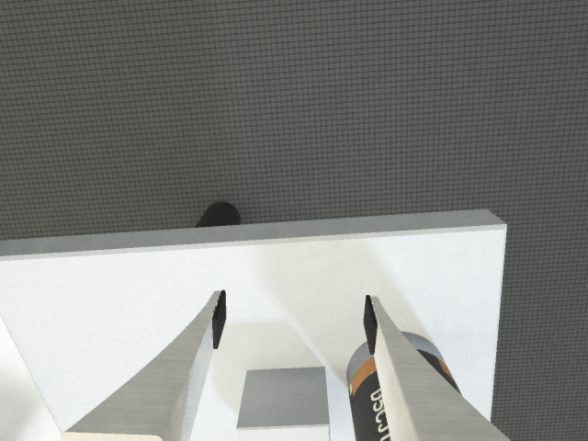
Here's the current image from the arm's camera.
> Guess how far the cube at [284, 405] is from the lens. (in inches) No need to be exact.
I'd say 8 inches.
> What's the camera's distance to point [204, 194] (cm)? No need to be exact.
Approximately 107 centimeters.
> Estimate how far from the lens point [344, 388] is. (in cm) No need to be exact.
24 centimeters or so.
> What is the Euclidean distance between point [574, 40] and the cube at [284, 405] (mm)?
I'd say 1074 millimeters.
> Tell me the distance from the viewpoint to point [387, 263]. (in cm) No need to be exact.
22 centimeters, roughly.
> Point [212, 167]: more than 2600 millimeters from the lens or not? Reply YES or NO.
NO
